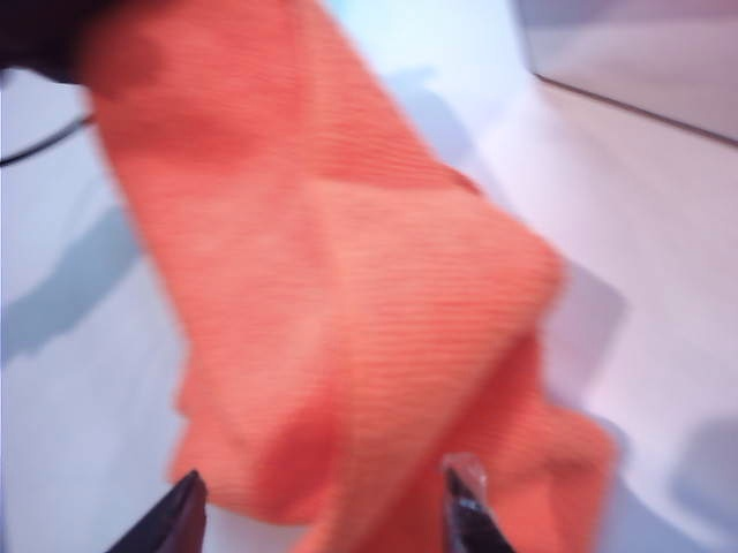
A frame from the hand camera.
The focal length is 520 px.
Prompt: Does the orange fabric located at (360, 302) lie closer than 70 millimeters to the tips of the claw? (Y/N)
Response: Y

